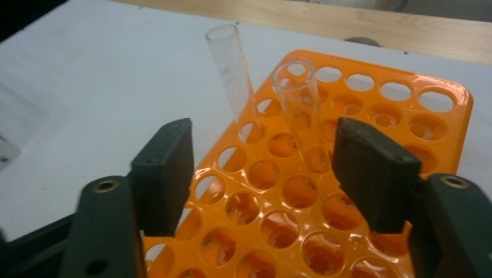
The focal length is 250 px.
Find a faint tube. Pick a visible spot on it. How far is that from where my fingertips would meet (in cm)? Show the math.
Where the fingertips would meet: at (265, 153), depth ≈ 11.2 cm
Faint tube: at (223, 37), depth ≈ 11.3 cm
Forward = object depth − fingertip depth = 11.3 − 11.2 = 0.1 cm
Right of the fingertips ≈ -1.9 cm
Down from the fingertips ≈ -5.2 cm
Distance = √(forward² + right² + down²) = √(0.1² + (-1.9)² + (-5.2)²) = 5.5 cm
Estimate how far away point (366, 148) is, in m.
0.08
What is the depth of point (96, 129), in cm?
26.6
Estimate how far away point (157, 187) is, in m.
0.07
